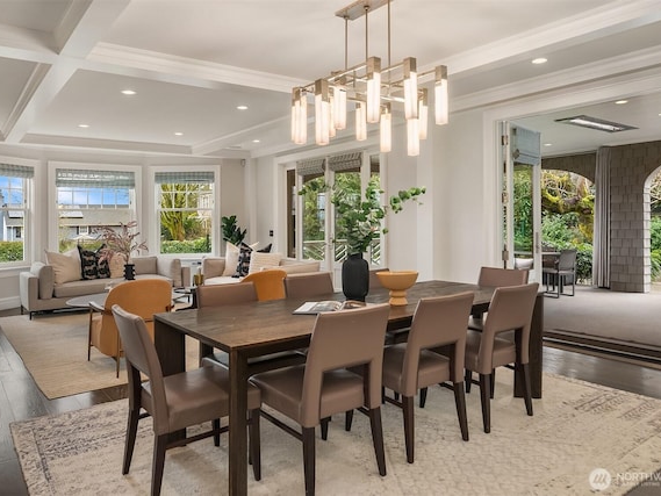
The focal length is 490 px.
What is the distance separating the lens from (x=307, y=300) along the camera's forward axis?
320 centimetres

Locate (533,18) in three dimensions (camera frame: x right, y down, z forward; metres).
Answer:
(1.37, -1.55, 3.34)

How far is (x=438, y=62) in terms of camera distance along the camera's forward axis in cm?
419

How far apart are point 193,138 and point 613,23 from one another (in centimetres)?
613

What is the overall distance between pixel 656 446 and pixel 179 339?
2650mm

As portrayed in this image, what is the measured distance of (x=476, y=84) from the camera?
471 centimetres

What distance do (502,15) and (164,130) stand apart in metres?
5.20

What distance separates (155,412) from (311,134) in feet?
18.0

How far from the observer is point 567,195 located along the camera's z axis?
10.8 meters

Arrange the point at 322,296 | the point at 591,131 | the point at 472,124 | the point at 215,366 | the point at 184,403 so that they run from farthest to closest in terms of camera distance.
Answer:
the point at 591,131, the point at 472,124, the point at 322,296, the point at 215,366, the point at 184,403

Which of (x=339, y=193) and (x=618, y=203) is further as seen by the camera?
(x=618, y=203)

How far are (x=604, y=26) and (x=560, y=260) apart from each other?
5.85 meters

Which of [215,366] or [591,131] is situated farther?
[591,131]

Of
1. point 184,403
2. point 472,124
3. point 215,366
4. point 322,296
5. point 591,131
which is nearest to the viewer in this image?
point 184,403

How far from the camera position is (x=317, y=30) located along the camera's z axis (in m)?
3.50

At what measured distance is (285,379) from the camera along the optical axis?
2431 mm

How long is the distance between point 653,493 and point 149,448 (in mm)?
2483

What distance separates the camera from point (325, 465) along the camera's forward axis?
250 cm

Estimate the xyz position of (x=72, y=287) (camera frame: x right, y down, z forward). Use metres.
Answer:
(-3.48, 0.53, 6.61)

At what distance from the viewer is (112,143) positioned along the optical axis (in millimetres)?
7830

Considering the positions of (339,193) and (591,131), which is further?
(591,131)

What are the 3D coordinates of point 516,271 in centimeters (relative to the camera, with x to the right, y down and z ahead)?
(143, 18, 382)

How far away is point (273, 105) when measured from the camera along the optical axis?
5.67 m
